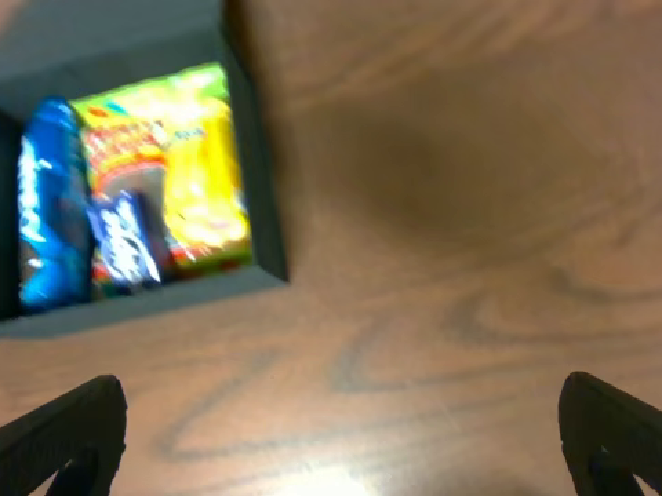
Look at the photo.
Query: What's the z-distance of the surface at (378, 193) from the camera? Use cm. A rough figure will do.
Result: I'd say 35 cm.
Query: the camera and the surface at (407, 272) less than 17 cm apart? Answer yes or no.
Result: no
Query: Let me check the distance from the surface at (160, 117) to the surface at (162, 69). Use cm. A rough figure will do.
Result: My estimate is 4 cm.
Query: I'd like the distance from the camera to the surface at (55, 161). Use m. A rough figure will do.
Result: That's 0.35 m.
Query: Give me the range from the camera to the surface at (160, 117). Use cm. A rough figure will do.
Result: The camera is 35 cm from the surface at (160, 117).
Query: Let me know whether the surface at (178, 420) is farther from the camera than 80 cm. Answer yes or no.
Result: no
